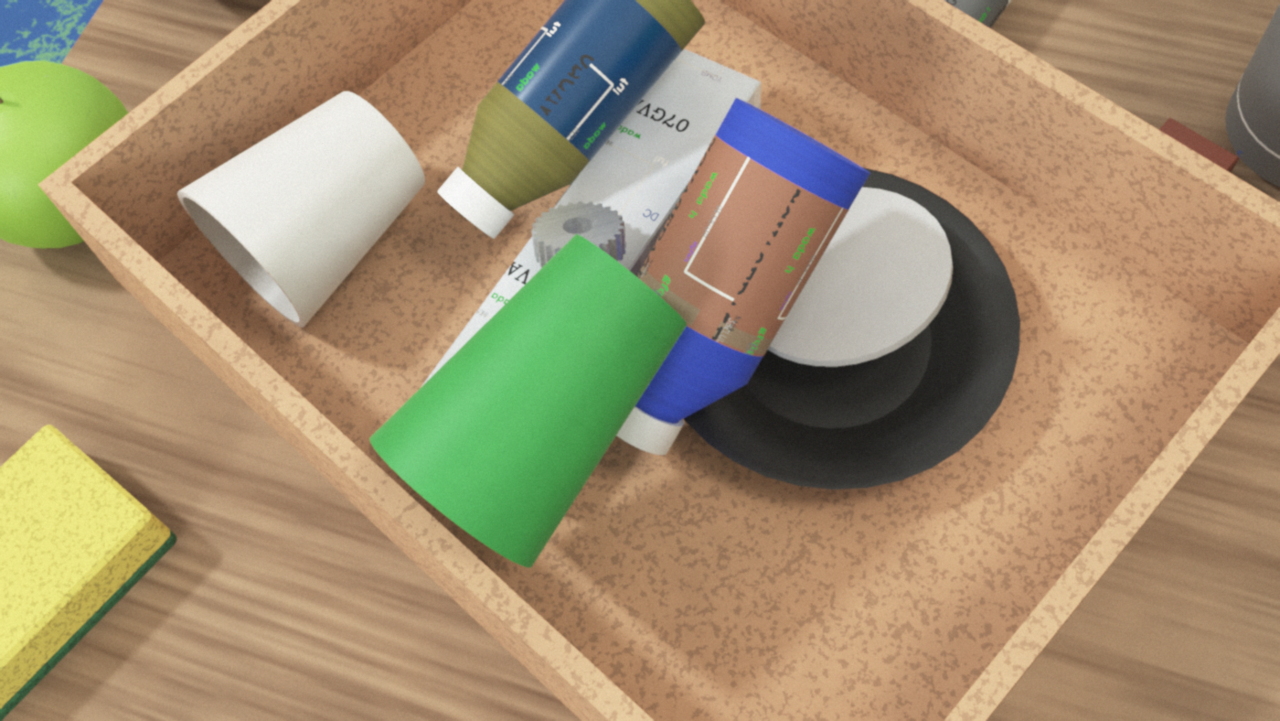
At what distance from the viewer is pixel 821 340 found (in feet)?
1.710

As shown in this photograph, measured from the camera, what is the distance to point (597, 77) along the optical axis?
0.522 meters

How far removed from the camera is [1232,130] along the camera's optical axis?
22.80 inches

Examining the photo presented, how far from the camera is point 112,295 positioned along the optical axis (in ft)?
1.944

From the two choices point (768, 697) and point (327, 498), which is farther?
point (327, 498)

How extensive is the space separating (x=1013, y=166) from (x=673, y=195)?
0.488 ft

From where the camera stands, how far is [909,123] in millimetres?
602

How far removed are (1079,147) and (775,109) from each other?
14.2 cm

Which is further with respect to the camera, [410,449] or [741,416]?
[741,416]

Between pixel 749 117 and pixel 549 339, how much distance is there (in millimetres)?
110

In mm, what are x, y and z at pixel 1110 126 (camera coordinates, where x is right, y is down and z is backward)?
(179, -89, -508)

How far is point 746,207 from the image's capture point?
1.530 feet

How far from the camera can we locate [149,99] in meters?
0.545

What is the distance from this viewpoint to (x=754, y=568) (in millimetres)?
513

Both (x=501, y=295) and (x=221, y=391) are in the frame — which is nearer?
(x=501, y=295)

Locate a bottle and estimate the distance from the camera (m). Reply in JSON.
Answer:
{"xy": [737, 261], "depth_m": 0.470}

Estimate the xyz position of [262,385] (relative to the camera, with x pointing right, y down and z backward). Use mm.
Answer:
(-136, 9, -481)

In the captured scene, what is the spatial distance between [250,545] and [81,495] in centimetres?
6.7
